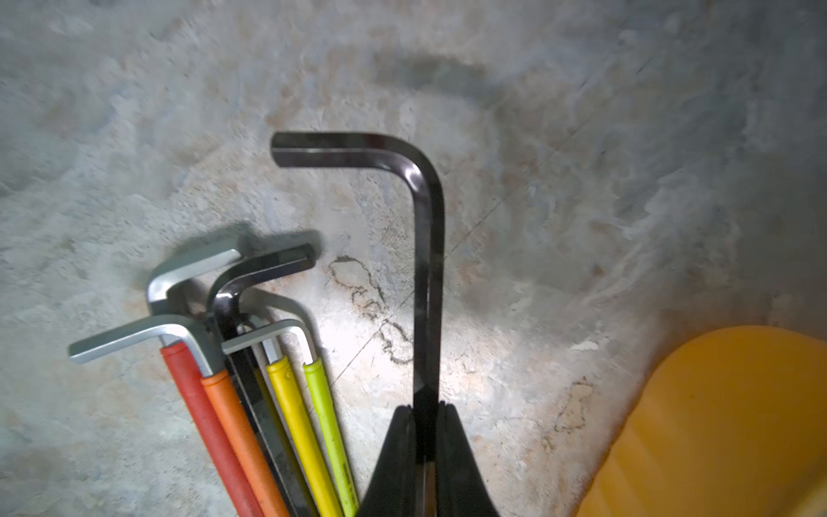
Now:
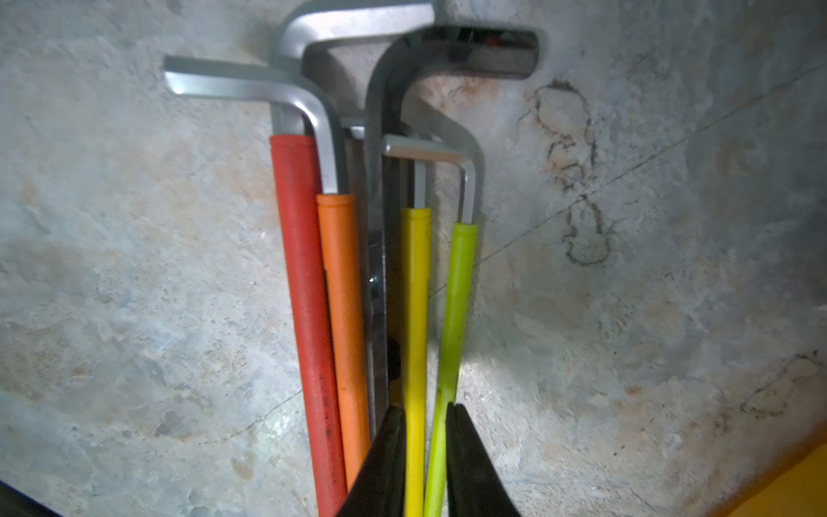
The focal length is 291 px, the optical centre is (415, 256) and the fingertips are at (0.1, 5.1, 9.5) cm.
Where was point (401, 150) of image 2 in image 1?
[236, 347]
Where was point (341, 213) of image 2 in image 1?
[220, 386]
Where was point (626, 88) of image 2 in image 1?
[384, 249]
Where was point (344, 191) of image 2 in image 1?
[217, 371]
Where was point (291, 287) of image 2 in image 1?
[204, 441]
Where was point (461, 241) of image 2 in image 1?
[312, 376]
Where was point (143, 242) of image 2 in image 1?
[100, 430]
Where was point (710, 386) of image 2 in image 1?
[527, 420]
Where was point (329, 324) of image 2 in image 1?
[240, 466]
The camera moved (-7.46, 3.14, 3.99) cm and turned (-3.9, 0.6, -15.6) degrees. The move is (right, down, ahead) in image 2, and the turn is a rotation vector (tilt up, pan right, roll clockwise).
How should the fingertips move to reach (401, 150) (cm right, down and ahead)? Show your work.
Match in image 1: (236, 347)
Lens distortion: small
With the camera's turn undone = (236, 347) rotated by (3.9, -0.6, 15.6) degrees = (219, 275)
Disparity in x = 219 - 401 = -182 px
Pixels from centre = 219 - 415 = -196 px
Depth = (focal length * move right - pixels from centre * move ahead) / disparity = (291 * (-7.46) - (-196) * 3.99) / (-182) = (-2170.86 - (-782.04)) / (-182) = -1388.82 / (-182) = 7.6 cm
Right of the camera ~ -0.4 cm
Down from the camera ~ -2.6 cm
From the fingertips = (right, down, depth) - fingertips = (-0.4, -2.6, 7.6) - (0.1, 5.1, 9.5) = (-0.5, -7.7, -1.9) cm
Between the fingers? no
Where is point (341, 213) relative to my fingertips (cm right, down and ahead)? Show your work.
Match in image 1: (220, 386)
Lens distortion: small
With the camera's turn undone = (220, 386) rotated by (3.9, -0.6, 15.6) degrees = (195, 308)
Disparity in x = 195 - 341 = -146 px
Pixels from centre = 195 - 415 = -220 px
Depth = (focal length * move right - pixels from centre * move ahead) / disparity = (291 * (-7.46) - (-220) * 3.99) / (-146) = (-2170.86 - (-877.8)) / (-146) = -1293.06 / (-146) = 8.9 cm
Right of the camera = (x - centre x) * depth / focal length = (341 - 415) * 8.9 / 291 = -2.3 cm
Down from the camera = (y - centre y) * depth / focal length = (213 - 256) * 8.9 / 291 = -1.3 cm
From the fingertips = (right, down, depth) - fingertips = (-2.3, -1.3, 8.9) - (0.1, 5.1, 9.5) = (-2.4, -6.4, -0.6) cm
Between the fingers? no
